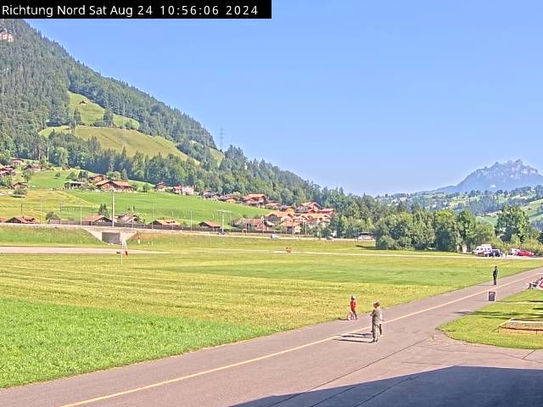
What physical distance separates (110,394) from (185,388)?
233 centimetres

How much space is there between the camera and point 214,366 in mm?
26094

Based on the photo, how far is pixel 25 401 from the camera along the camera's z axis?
2033 centimetres

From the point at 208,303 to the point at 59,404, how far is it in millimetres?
29349

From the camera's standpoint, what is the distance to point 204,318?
134ft

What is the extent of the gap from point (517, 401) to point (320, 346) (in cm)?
1175

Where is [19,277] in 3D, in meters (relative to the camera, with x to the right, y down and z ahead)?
(-22.63, 6.68, 64.62)

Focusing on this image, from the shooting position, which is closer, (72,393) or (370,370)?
(72,393)

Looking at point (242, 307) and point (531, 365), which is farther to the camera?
point (242, 307)

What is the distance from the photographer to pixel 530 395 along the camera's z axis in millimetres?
21609

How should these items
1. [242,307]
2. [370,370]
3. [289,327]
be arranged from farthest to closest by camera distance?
[242,307] > [289,327] > [370,370]

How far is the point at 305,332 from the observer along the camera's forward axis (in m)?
35.9

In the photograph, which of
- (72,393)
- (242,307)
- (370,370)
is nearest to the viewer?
(72,393)

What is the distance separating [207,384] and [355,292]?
4001 centimetres

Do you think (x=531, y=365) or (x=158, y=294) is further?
(x=158, y=294)

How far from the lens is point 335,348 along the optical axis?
1225 inches

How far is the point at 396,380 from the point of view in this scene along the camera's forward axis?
2400 centimetres

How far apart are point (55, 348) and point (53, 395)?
8.64 metres

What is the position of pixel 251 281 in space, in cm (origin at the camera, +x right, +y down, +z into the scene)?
(-192, 754, 6900)

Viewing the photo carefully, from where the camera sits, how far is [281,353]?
29.3m

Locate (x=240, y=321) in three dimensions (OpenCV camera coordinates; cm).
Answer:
(-170, 650, 3944)

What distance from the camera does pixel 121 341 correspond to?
103 ft

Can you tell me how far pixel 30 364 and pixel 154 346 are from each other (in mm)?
5796
